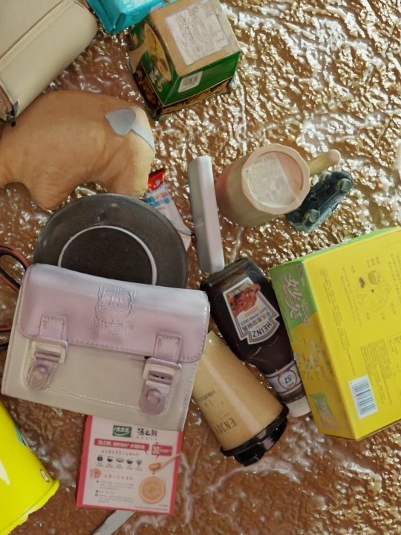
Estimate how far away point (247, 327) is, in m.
0.790
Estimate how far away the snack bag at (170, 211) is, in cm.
81.2
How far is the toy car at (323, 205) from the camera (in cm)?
82.6
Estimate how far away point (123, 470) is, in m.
0.769
